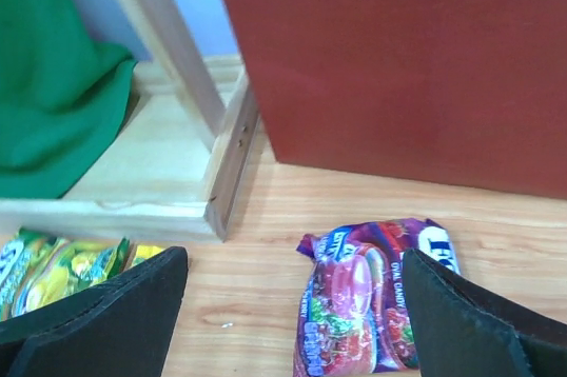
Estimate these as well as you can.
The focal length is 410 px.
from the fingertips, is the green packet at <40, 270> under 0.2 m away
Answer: no
